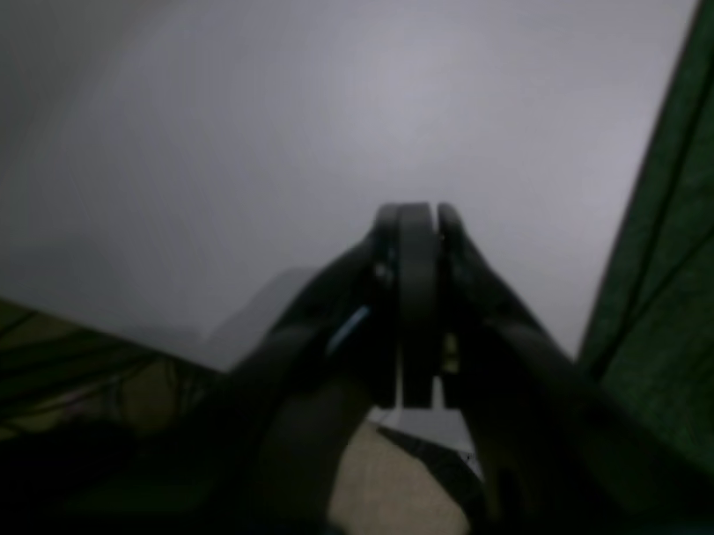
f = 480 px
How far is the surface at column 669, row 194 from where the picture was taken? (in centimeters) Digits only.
17.5

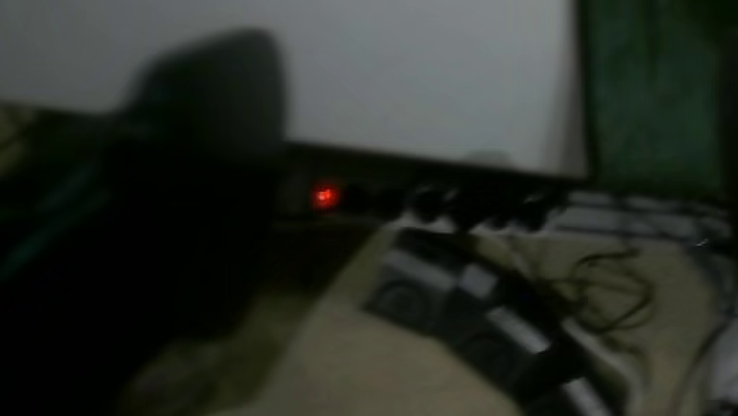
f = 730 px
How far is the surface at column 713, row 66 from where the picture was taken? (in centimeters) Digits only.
17.2

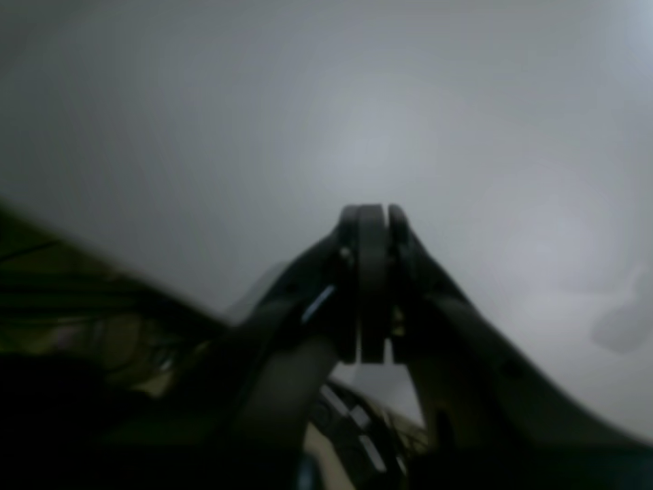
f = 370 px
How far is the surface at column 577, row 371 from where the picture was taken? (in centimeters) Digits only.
15.1

